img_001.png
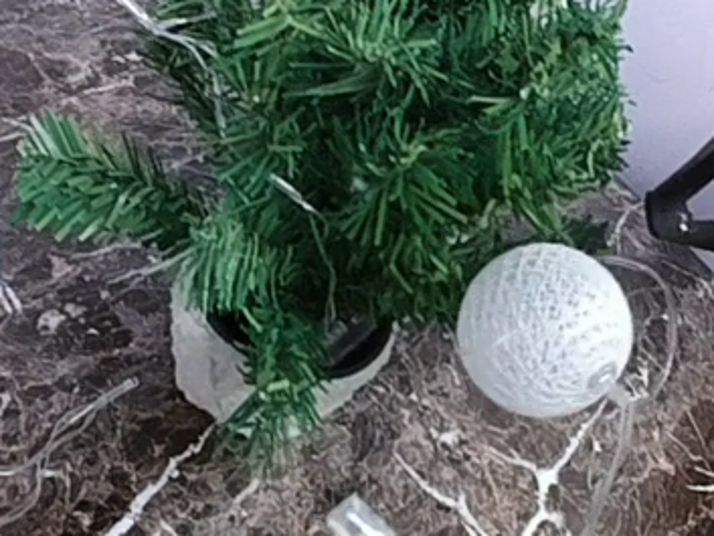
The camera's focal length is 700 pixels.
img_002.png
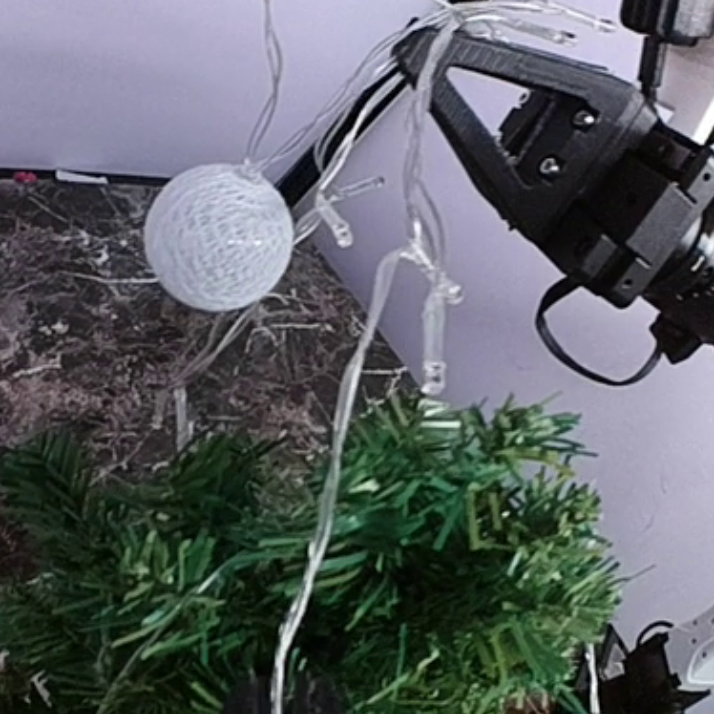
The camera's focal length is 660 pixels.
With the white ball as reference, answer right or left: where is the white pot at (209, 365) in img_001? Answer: left
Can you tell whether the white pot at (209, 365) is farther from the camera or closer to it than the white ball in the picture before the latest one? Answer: farther
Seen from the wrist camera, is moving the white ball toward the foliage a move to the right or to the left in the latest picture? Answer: right
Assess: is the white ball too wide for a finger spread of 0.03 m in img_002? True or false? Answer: true
